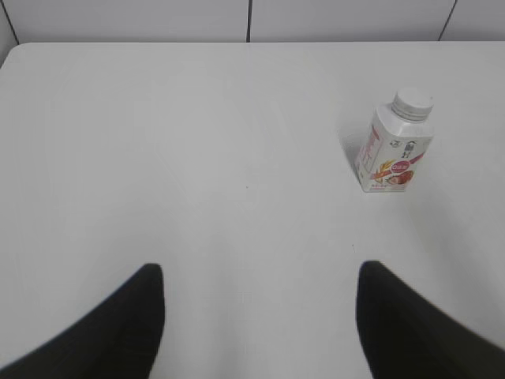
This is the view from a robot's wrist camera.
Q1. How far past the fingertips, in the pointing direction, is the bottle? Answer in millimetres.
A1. 264 mm.

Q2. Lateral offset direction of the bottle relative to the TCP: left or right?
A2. Right.

